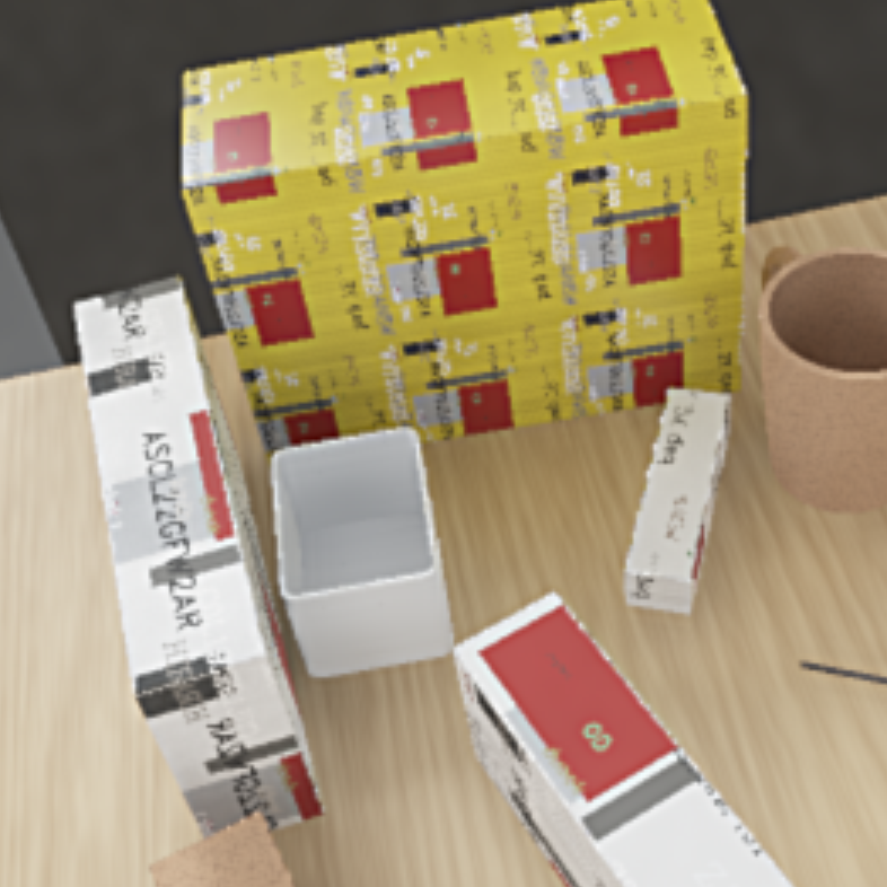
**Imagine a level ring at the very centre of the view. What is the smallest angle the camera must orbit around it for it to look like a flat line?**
48 deg

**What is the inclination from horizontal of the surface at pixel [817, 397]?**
87 deg

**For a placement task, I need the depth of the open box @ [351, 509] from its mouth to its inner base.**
0.055 m

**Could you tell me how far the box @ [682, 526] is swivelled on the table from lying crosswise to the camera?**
74 deg

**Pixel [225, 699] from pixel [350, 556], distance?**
0.161 m

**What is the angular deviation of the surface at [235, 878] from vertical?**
90 deg

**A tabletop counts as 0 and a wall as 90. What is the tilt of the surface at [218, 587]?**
0 deg

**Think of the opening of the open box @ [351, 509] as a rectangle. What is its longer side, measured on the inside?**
0.077 m

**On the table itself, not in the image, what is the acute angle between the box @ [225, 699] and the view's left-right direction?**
75 deg

